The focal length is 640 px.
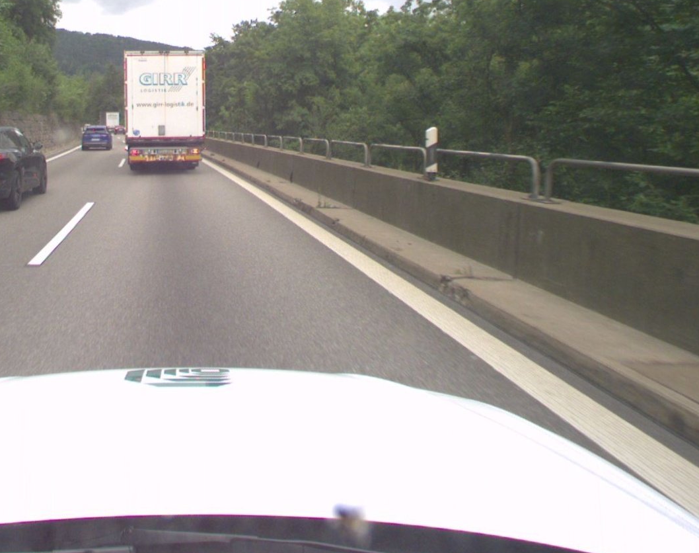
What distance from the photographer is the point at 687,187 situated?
14.9 meters

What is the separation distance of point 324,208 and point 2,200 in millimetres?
5486

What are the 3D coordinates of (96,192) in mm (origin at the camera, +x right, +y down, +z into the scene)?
(-6000, -1807, 14475)

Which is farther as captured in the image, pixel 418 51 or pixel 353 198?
pixel 418 51

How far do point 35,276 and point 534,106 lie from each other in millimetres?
12870

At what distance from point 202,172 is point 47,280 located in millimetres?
15214

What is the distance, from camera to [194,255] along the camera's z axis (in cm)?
758

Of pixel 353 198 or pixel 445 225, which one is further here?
pixel 353 198

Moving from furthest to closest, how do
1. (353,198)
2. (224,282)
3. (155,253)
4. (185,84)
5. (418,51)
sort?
(418,51), (185,84), (353,198), (155,253), (224,282)

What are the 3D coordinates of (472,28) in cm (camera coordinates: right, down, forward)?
(299, -602, 1645)

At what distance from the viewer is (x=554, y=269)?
20.0 feet

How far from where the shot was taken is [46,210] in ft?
36.5

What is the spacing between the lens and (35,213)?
10.8 meters

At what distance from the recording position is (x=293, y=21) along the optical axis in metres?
37.3

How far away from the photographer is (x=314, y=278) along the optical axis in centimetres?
682

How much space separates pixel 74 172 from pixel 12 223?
1201cm

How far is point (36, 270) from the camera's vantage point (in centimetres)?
652

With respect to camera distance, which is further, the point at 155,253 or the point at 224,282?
the point at 155,253

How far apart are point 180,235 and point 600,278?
17.4 feet

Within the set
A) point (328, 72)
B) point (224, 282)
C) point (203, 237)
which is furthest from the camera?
point (328, 72)

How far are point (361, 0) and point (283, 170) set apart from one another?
1634 inches

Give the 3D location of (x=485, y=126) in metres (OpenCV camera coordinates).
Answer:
(3.60, -4.14, 18.98)

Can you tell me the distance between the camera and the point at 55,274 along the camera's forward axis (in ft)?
21.1
